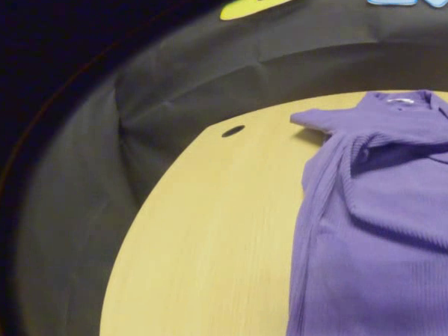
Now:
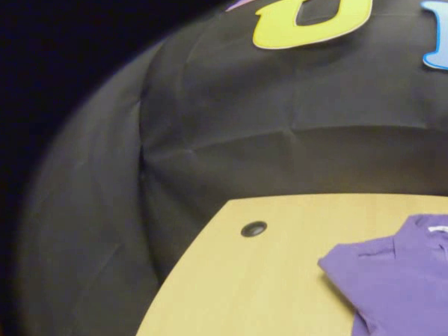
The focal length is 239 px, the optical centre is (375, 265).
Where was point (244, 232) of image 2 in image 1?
[225, 135]
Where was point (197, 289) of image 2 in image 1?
[185, 182]
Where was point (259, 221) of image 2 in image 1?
[237, 126]
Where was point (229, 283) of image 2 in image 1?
[215, 167]
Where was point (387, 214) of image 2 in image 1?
[351, 105]
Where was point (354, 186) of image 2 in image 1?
[320, 94]
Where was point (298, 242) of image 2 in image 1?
[273, 131]
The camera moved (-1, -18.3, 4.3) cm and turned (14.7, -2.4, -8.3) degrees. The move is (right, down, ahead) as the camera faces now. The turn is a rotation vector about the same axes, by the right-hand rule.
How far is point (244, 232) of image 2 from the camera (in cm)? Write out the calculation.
Match in image 1: (225, 135)
Lens distortion: too large to triangulate
Depth by eye: about 45.2 cm
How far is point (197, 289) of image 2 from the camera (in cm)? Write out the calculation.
Match in image 1: (185, 182)
Lens distortion: too large to triangulate
Depth by eye: about 32.7 cm
